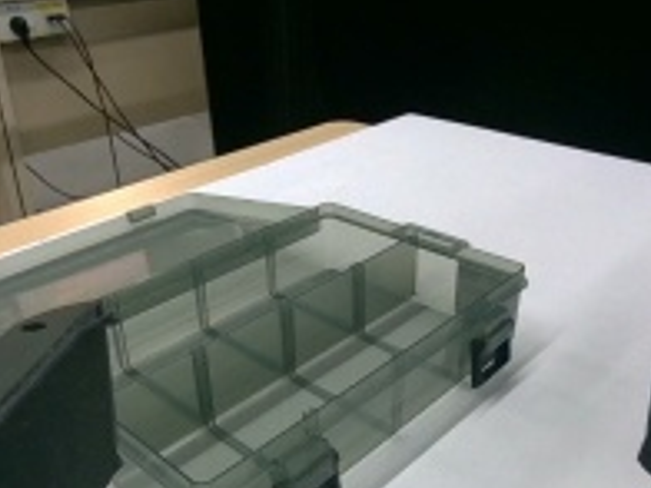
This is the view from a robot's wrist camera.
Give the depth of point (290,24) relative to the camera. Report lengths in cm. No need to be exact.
Along the camera's viewing axis, point (290,24) is 127 cm out.

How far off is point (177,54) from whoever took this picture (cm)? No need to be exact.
Looking through the camera, point (177,54) is about 153 cm away.

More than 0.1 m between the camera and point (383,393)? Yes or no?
yes

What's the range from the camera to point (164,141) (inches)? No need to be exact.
Seen from the camera, point (164,141) lies at a depth of 62 in.

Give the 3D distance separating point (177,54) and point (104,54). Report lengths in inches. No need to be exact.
Measured in 3D, the distance from point (177,54) to point (104,54) is 6 in.

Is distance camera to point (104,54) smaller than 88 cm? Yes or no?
no

